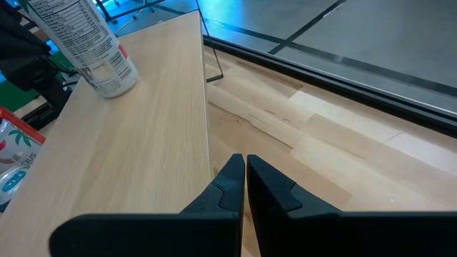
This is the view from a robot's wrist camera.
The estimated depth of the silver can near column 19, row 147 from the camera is 0.318 metres.
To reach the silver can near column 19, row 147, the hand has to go left.
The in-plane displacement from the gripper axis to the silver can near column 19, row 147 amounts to 0.298 metres left and 0.084 metres down.
